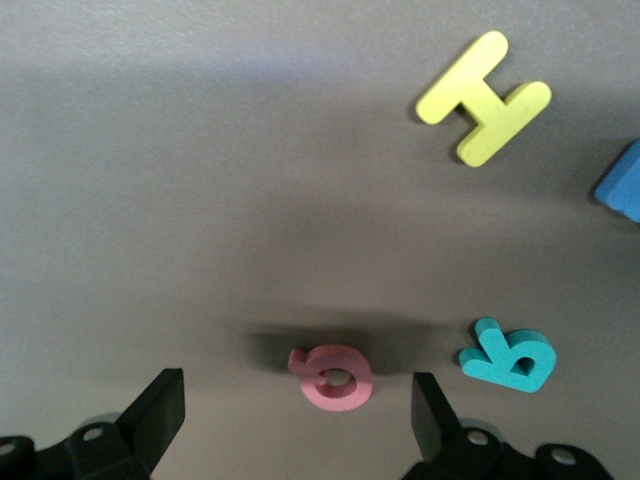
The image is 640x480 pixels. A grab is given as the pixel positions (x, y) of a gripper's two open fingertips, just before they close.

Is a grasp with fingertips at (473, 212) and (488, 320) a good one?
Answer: No

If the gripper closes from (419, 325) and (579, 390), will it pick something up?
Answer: Yes

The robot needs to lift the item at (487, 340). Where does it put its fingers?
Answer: [[481, 392], [534, 306]]

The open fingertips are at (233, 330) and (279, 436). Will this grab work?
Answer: No

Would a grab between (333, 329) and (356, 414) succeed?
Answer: Yes

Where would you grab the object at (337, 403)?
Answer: [[316, 319], [347, 424]]

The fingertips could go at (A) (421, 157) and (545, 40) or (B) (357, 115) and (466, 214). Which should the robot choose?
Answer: A

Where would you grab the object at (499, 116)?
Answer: [[420, 42], [531, 155]]

